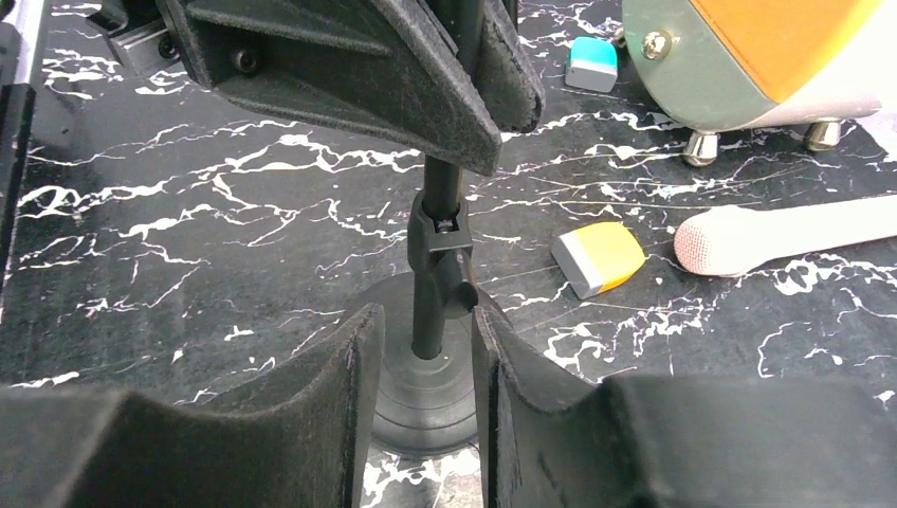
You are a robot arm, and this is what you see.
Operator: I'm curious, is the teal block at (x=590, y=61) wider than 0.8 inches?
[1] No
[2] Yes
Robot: 2
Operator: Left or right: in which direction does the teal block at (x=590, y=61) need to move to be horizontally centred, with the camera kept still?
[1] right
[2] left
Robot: 2
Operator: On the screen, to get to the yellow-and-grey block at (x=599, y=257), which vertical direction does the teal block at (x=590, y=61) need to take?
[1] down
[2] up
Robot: 1
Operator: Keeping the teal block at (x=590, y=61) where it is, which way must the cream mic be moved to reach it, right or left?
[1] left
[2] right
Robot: 1
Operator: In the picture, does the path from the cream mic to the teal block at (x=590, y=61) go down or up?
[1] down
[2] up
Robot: 2
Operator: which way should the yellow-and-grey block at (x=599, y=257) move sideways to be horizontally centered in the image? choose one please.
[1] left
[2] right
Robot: 1
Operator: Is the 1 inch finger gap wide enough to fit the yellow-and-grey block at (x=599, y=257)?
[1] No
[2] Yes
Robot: 1
